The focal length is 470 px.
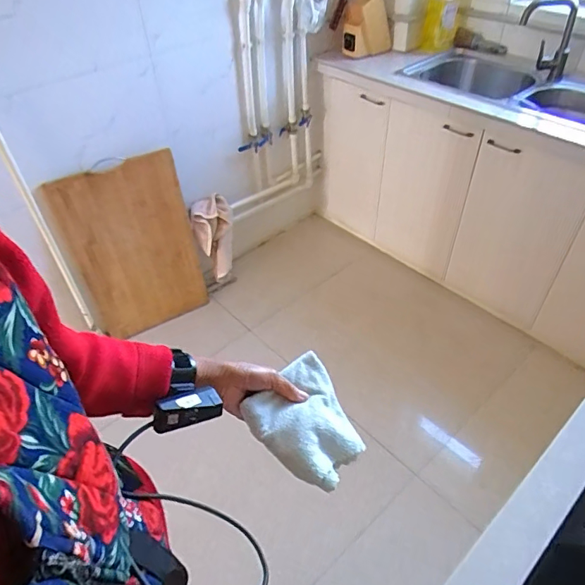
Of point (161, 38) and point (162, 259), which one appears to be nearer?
point (161, 38)

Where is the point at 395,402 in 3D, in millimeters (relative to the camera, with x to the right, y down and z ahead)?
(346, 372, 1576)

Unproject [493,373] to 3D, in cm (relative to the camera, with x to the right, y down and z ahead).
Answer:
(68.3, 27.7, 159.1)

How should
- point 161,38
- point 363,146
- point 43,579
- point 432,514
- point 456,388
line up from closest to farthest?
point 43,579
point 432,514
point 161,38
point 456,388
point 363,146

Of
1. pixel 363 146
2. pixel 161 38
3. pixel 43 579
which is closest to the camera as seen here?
pixel 43 579

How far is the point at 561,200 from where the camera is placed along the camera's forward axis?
54.68 inches

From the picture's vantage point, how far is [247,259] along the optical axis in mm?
2043

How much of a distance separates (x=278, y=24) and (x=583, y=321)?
4.651ft

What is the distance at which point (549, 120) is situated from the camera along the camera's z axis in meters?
1.433

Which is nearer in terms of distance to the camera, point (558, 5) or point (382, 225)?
point (558, 5)

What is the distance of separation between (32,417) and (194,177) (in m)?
1.554

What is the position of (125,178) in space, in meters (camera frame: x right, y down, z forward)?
(-0.528, -0.361, 1.482)

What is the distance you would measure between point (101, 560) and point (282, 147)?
1.753 metres

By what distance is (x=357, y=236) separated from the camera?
2.120 m

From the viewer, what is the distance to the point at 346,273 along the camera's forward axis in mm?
1976

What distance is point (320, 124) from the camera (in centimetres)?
200.1

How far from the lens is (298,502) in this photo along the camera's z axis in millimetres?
1343

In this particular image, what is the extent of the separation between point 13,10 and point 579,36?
1624 millimetres

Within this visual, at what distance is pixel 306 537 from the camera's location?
1.283 meters

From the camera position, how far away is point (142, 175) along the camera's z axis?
1510mm

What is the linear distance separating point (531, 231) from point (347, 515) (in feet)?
3.492

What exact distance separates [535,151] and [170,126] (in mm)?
1154

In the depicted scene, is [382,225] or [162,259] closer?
[162,259]
